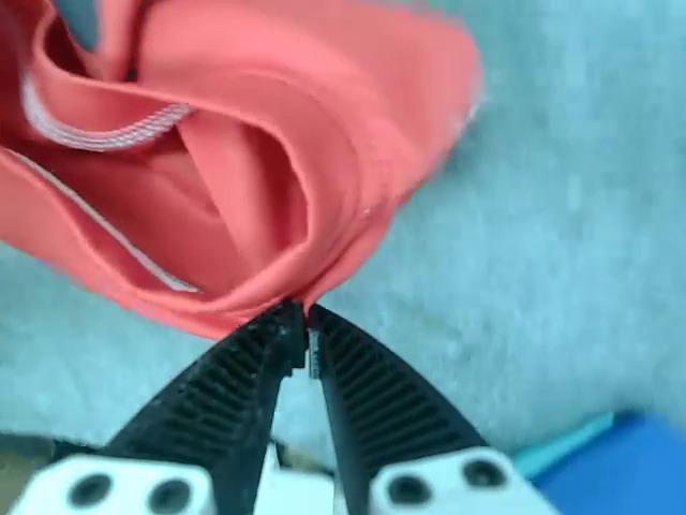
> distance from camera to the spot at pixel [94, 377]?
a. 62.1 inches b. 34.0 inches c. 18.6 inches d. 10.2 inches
d.
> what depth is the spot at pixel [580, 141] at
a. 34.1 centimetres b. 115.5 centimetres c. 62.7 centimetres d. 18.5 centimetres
d.
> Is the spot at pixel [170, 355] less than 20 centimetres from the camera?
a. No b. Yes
a.
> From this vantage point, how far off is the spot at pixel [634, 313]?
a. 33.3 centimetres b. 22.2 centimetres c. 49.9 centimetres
b.
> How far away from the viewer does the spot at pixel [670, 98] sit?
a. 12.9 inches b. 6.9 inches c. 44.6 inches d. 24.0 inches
b.
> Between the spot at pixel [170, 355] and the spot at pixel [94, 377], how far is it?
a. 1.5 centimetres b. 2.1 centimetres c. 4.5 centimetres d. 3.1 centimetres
c.
